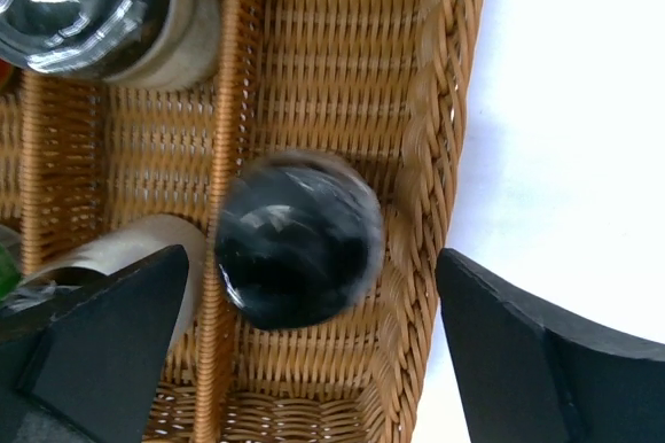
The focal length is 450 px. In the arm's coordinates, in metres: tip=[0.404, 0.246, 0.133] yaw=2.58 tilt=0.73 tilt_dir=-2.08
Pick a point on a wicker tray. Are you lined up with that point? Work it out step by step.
Wicker tray: pixel (351, 26)
Where the gripper would land, going straight down: (309, 257)
Error right in the picture ≈ 0.013 m
Error up in the picture ≈ 0.096 m
Picture right, in the arm's axes = (cos(yaw), sin(yaw)) = (cos(2.58), sin(2.58)) = (-0.846, 0.533)
Picture up, in the arm's axes = (-sin(yaw), cos(yaw)) = (-0.533, -0.846)
Move = error right × picture right + error up × picture up = 0.013 × (-0.846, 0.533) + 0.096 × (-0.533, -0.846) = (-0.062, -0.074) m
New position = tip + move = (0.404, 0.246) + (-0.062, -0.074) = (0.342, 0.172) m
Length of the move = √((-0.062)² + (-0.074)²) = 0.097 m
Lined up (within 0.02 m)? 0.097 ≥ 0.02, so no
